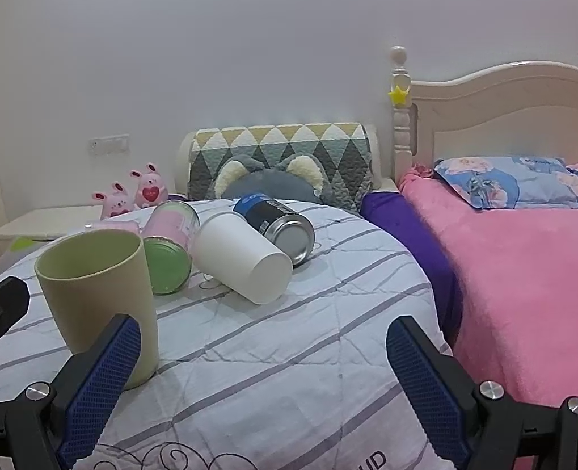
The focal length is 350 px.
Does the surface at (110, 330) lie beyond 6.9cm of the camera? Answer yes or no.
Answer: yes
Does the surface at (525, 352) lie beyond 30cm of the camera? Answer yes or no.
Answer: yes
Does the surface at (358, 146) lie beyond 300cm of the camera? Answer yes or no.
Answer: no
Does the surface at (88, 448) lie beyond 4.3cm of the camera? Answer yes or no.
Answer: yes
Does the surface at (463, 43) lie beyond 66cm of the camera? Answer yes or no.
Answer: yes
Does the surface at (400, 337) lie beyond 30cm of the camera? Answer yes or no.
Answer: no
